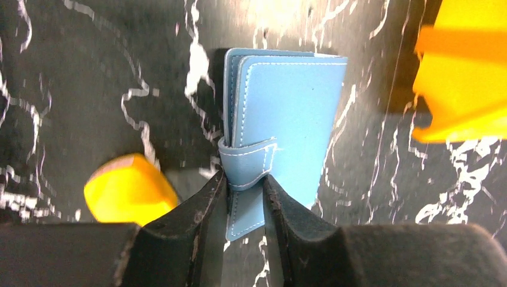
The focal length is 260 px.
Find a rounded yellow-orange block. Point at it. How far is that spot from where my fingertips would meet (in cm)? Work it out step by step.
Where the fingertips would meet: at (244, 176), depth ≈ 14.9 cm
Rounded yellow-orange block: at (129, 191), depth ≈ 14.9 cm
Ahead = object depth - fingertip depth = 14.9 - 14.9 = 0.0 cm
Right of the fingertips ≈ -6.7 cm
Down from the fingertips ≈ 0.9 cm
Straight-line distance = sqrt(ahead^2 + right^2 + down^2) = sqrt(0.0^2 + (-6.7)^2 + 0.9^2) = 6.8 cm
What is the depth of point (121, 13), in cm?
12.9
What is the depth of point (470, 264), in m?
0.030
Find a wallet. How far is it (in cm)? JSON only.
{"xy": [282, 84], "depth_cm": 12.6}
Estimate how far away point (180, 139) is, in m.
0.163
